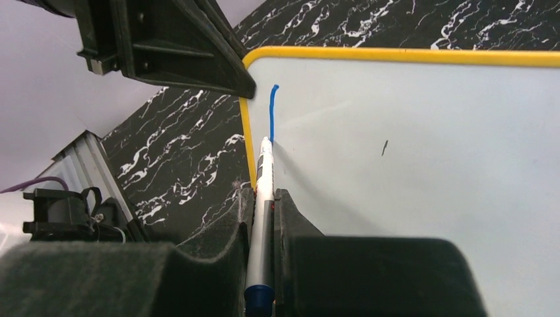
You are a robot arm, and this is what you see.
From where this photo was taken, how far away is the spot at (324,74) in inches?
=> 6.5in
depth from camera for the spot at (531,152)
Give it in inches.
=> 5.5in
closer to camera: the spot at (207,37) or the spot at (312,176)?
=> the spot at (207,37)
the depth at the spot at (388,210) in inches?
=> 7.5in
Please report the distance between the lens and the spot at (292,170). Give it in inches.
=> 8.2in
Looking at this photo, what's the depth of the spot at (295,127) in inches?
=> 7.5in
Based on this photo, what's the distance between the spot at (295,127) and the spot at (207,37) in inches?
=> 3.0in
